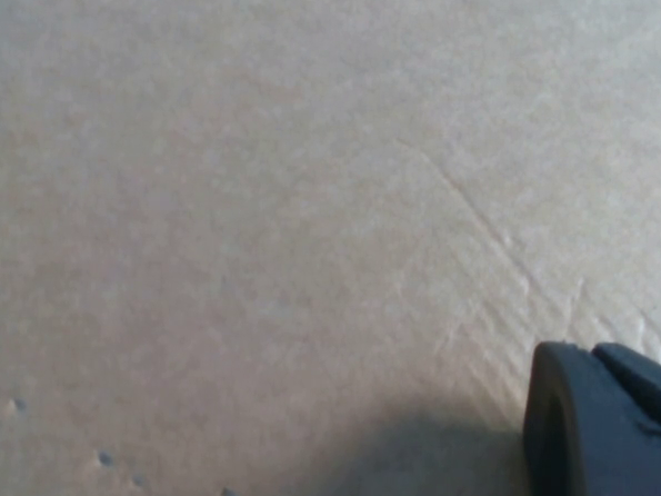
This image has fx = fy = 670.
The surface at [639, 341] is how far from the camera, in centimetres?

Approximately 13 centimetres.

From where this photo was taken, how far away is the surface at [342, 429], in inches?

Looks like 4 inches.

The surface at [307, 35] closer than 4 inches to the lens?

No

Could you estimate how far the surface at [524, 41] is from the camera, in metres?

Approximately 0.17 metres.

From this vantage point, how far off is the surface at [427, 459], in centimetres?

The camera is 11 centimetres from the surface at [427, 459].

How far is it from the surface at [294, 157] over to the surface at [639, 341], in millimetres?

Best guess: 76 millimetres.

